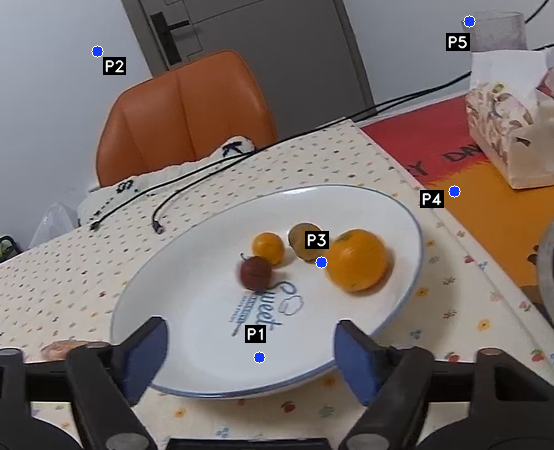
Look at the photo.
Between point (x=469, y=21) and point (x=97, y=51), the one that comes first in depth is point (x=469, y=21).
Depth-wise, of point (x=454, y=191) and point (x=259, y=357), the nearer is point (x=259, y=357).
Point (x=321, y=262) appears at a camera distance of 29.5 centimetres.
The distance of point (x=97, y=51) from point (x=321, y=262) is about 166.6 centimetres.
